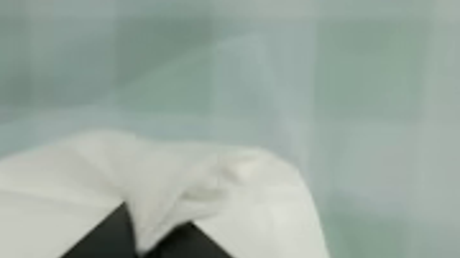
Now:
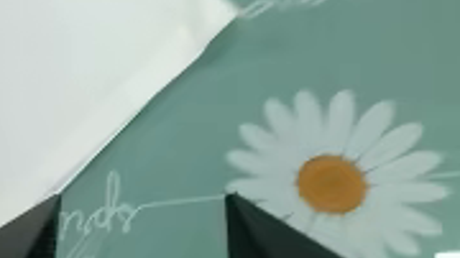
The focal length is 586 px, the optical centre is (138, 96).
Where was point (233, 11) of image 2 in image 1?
out of view
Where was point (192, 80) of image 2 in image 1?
out of view
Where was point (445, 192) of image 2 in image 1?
out of view
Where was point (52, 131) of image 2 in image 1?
out of view
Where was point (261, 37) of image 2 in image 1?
out of view
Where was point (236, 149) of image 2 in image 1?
out of view
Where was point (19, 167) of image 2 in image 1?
out of view
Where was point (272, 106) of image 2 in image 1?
out of view
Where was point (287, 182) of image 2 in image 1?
out of view
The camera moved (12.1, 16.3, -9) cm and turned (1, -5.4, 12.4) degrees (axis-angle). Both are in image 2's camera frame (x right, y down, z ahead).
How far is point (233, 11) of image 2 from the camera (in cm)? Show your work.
Same point in image 1: out of view, so can't triangulate
Depth by eye ≈ 33.2 cm
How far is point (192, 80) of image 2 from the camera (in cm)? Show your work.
Same point in image 1: out of view, so can't triangulate
Depth by eye ≈ 34.9 cm
